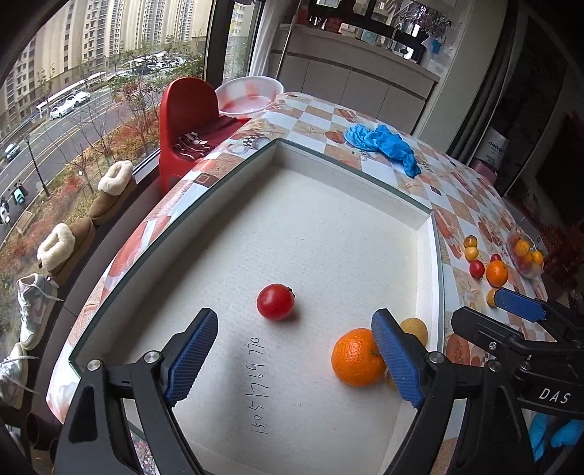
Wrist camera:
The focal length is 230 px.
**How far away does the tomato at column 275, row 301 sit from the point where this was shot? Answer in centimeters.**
14 cm.

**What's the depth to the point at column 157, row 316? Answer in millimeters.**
129 mm.

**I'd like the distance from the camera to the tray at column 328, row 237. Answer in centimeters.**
21 cm.

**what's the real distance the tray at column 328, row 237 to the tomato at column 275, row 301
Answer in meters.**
0.10 m.

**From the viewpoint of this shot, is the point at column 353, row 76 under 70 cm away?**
No.

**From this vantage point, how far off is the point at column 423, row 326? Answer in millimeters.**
147 mm.

